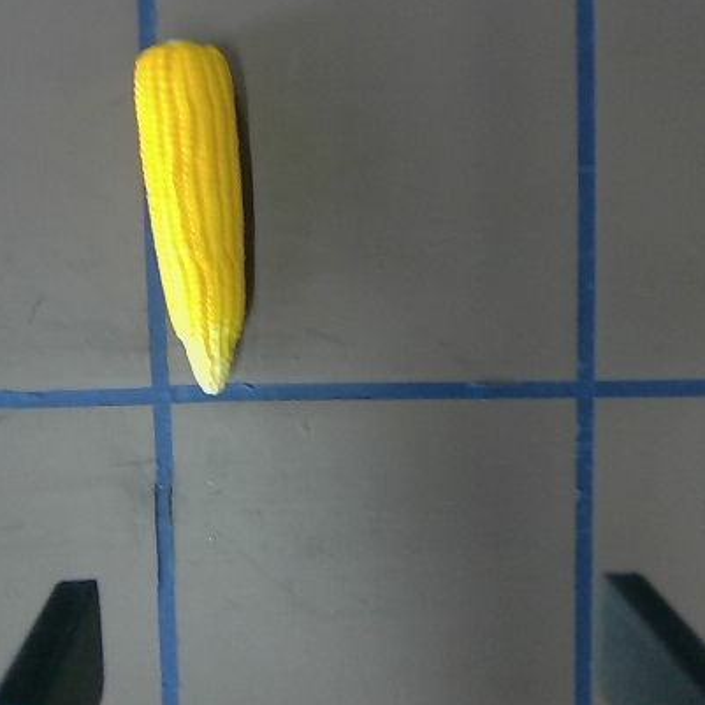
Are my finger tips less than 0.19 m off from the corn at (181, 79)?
nope

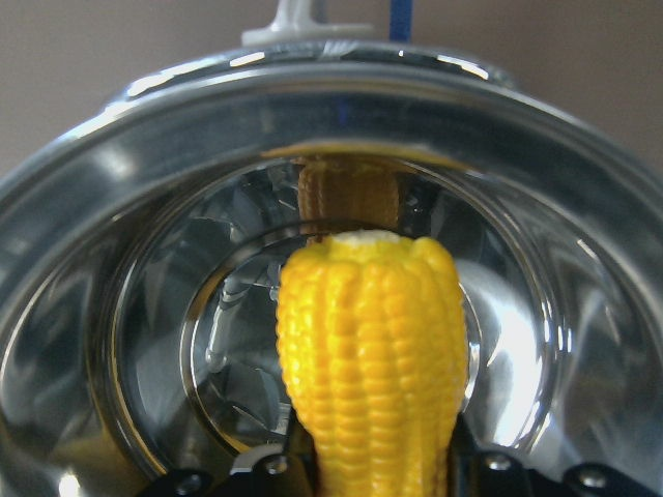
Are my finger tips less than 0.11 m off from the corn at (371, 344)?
yep

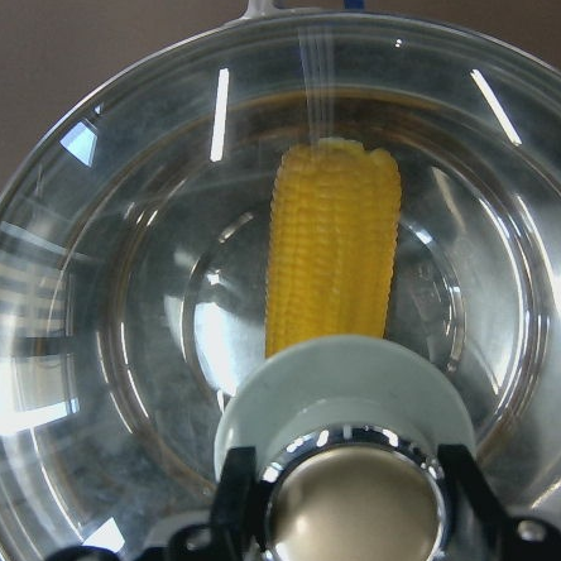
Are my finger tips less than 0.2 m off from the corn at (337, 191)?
yep

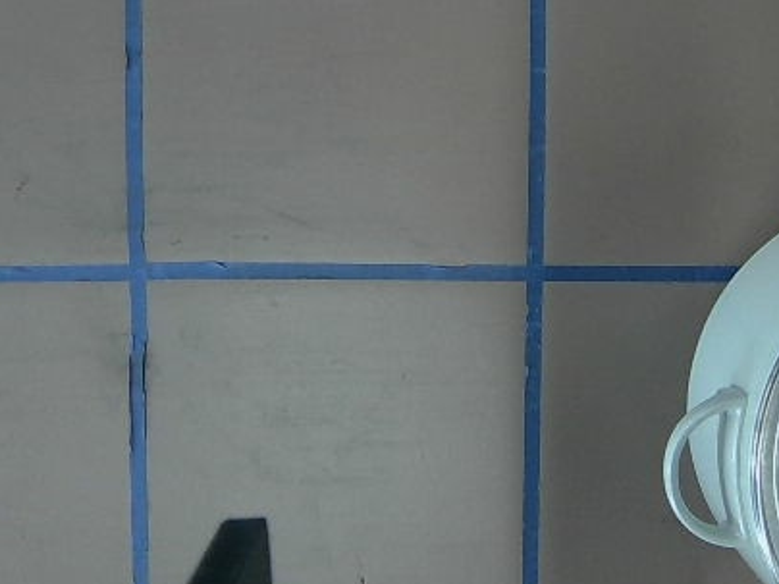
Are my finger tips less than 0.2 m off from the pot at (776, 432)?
nope

